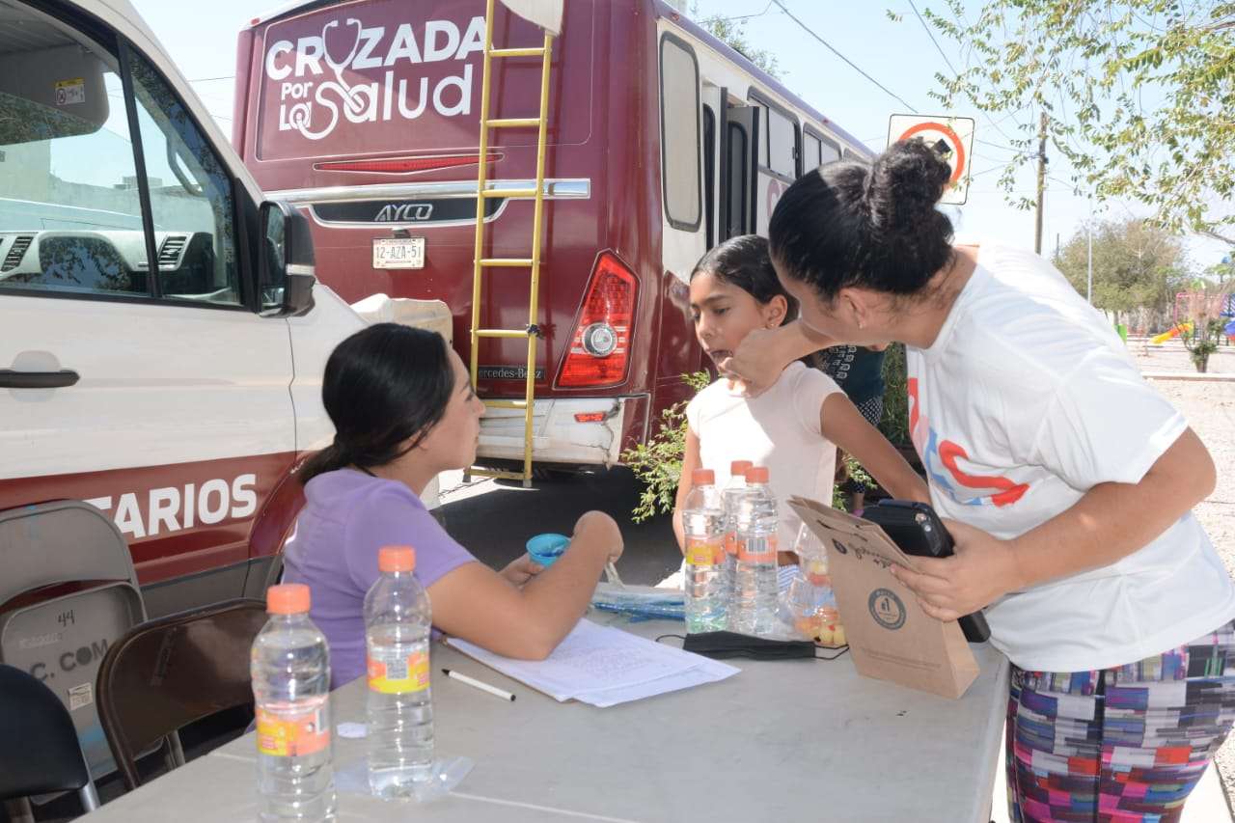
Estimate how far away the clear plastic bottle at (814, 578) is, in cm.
232.0
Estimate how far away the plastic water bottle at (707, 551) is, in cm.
232.2
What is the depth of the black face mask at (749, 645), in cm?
208.8
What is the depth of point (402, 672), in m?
1.57
